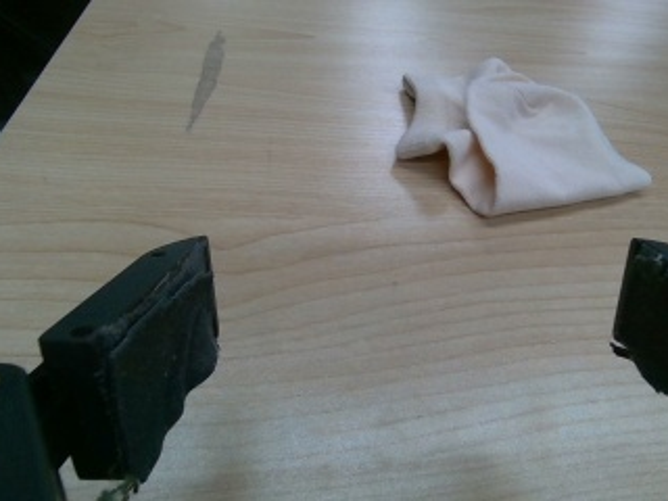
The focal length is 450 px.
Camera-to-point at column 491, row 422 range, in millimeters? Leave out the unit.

123

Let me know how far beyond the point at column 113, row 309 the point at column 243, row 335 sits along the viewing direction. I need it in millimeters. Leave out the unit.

68

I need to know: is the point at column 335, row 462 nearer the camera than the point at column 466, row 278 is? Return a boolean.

True

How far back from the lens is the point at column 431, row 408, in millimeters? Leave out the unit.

124

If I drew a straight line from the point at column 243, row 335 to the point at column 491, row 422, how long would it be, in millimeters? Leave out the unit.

75

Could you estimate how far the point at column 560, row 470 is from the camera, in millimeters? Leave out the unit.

115

